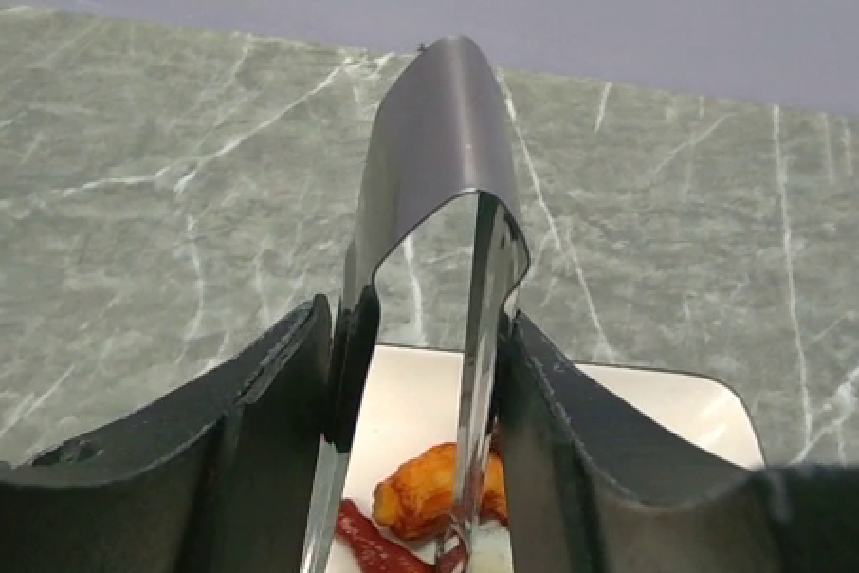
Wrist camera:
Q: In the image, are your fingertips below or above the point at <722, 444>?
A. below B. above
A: B
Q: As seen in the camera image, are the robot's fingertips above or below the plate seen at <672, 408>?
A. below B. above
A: B
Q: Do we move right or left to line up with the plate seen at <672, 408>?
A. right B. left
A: A
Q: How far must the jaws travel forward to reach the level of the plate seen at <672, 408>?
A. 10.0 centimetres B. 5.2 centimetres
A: A
